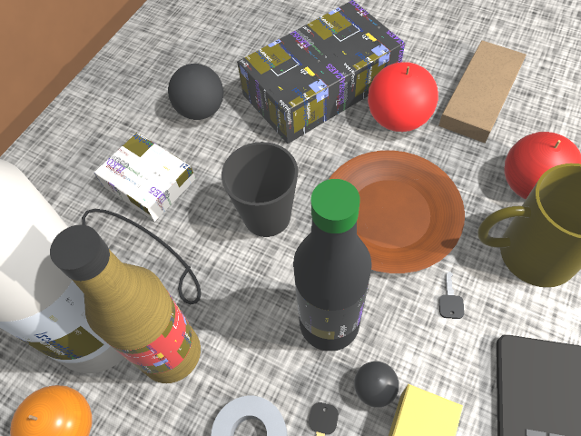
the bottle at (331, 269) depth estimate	0.37 meters.
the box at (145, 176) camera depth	0.59 meters.
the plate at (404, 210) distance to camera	0.58 meters.
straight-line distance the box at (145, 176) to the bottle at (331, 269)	0.30 meters.
